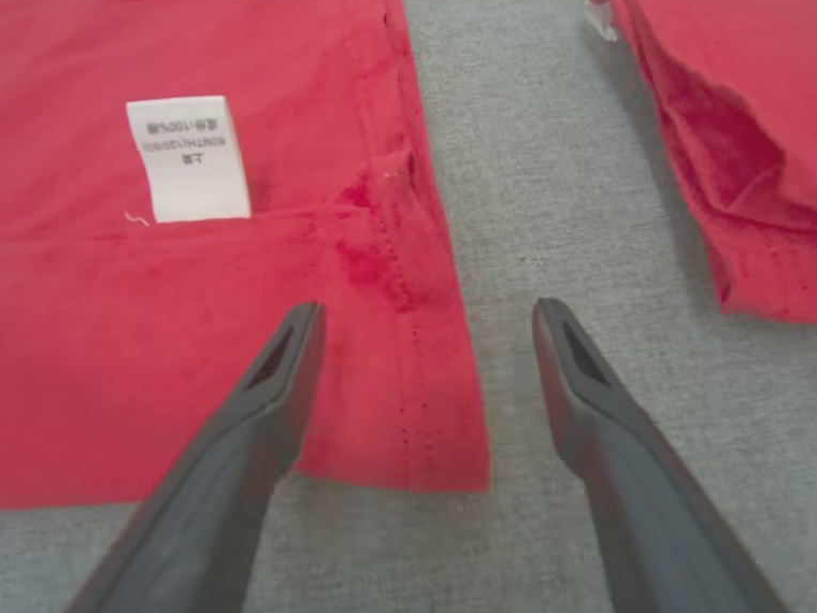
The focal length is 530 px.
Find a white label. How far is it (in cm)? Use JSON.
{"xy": [181, 126], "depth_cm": 13.3}
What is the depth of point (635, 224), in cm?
15.8
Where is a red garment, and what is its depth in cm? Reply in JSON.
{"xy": [13, 336], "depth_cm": 14.0}
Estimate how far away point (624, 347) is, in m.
0.139
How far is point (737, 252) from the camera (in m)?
0.126
